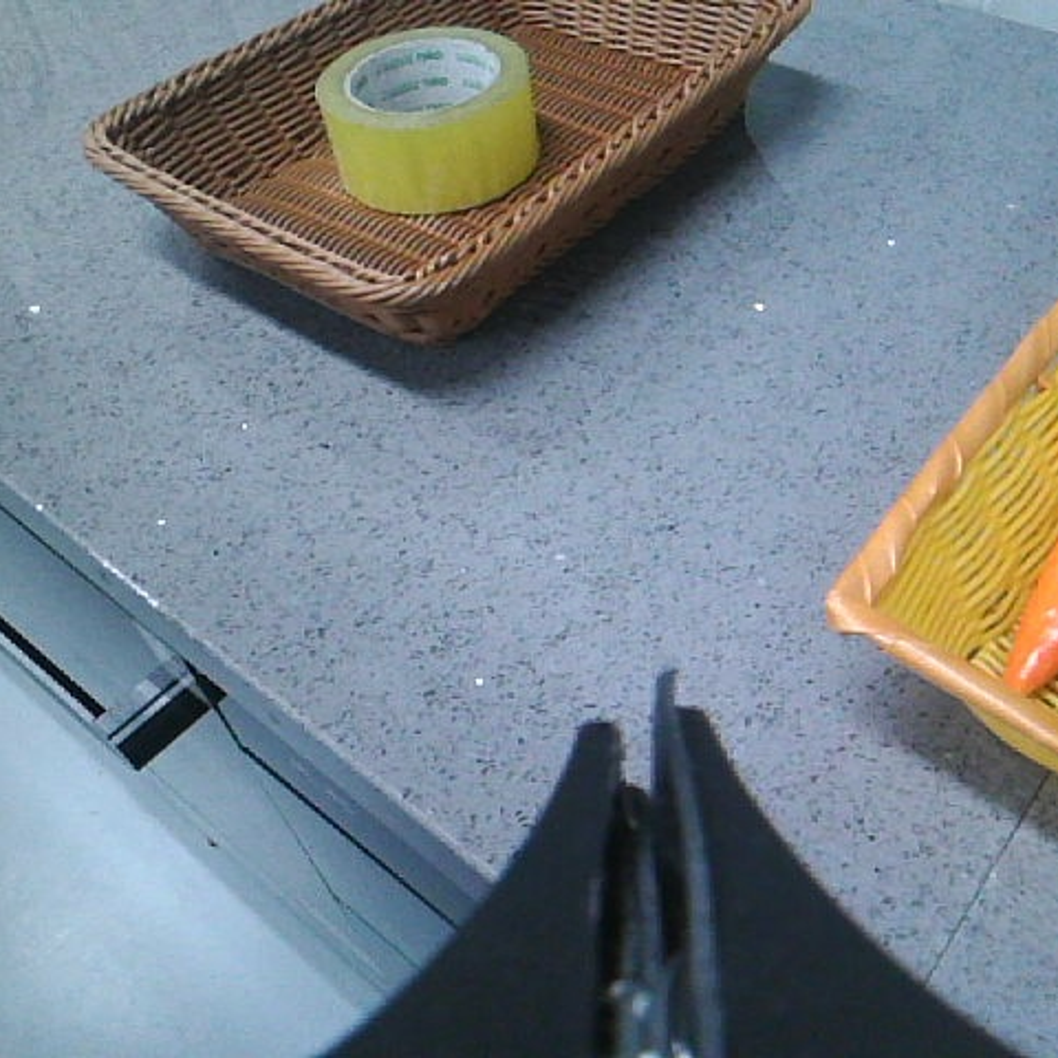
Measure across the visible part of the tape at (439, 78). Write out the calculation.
Actual size ≈ 10.4 cm
Edges: (329, 136), (531, 105)
Apparent size = √((531 − 329)² + (136 − 105)²) = 204 px
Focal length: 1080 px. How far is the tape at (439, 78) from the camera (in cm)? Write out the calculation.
Distance from the camera = focal length × actual size / apparent size = 1080 × 10.4 / 204 = 55.1 cm
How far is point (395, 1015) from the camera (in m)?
0.066
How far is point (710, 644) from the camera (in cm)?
39.9
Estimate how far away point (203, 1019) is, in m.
1.102
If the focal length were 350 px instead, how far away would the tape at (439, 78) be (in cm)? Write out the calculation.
Distance from the camera = focal length × actual size / apparent size = 350 × 10.4 / 204 = 17.8 cm
